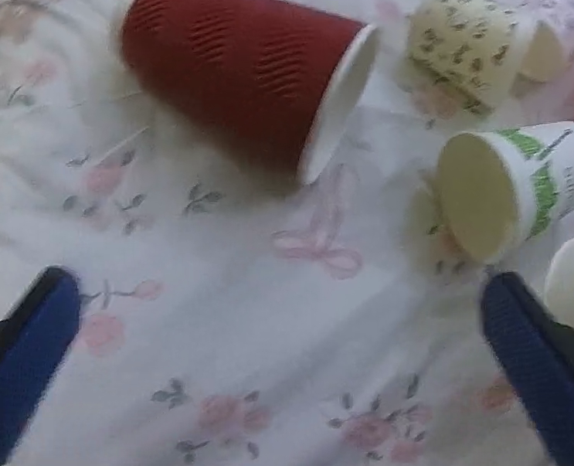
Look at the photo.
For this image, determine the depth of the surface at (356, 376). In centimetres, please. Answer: Maybe 22.5 cm.
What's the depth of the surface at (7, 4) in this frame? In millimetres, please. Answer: It's roughly 252 mm from the lens.
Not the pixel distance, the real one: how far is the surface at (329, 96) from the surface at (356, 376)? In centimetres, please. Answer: About 13.3 cm.
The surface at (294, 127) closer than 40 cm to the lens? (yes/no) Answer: yes
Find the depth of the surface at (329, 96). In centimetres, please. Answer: Maybe 18.5 cm.
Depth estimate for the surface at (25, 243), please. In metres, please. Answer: I'd say 0.212 m.
